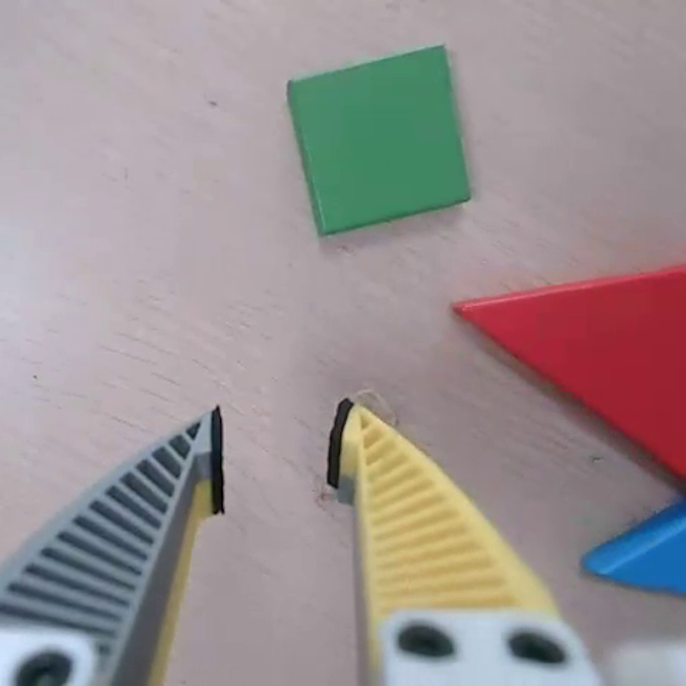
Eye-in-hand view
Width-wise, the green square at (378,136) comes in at 0.037m.
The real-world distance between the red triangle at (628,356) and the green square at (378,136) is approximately 0.081m.
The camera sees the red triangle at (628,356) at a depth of 0.159m.
